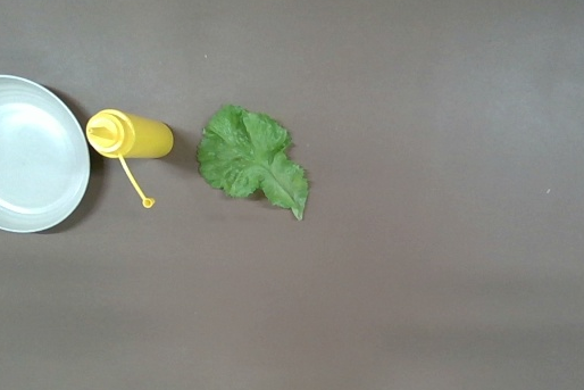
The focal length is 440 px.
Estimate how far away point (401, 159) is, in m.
0.580
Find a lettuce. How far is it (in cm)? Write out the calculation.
Position in the image: (243, 159)
Edge pixels: (201, 139), (304, 175)
Size in the image = √((304 - 201)² + (175 - 139)²) = 109 px
Actual size ≈ 14.2 cm
Distance from the camera = focal length × actual size / size in the image = 440 × 14.2 / 109 = 57.3 cm
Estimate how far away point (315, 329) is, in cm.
63.4
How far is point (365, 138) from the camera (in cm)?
57.4
